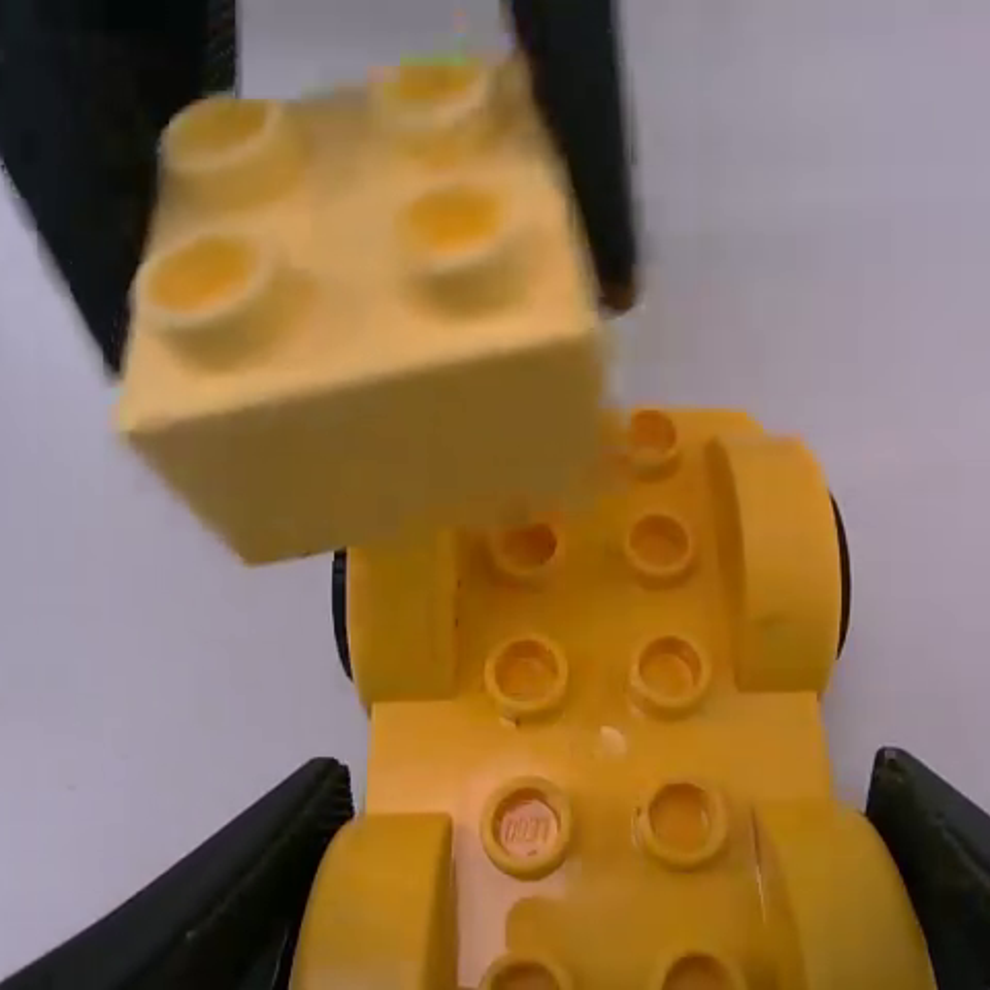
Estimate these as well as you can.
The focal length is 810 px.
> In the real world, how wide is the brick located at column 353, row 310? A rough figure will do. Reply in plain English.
From the image, the width of the brick located at column 353, row 310 is estimated at 3 centimetres.
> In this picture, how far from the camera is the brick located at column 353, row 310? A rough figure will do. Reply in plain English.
The brick located at column 353, row 310 appears at a camera distance of 5 centimetres.
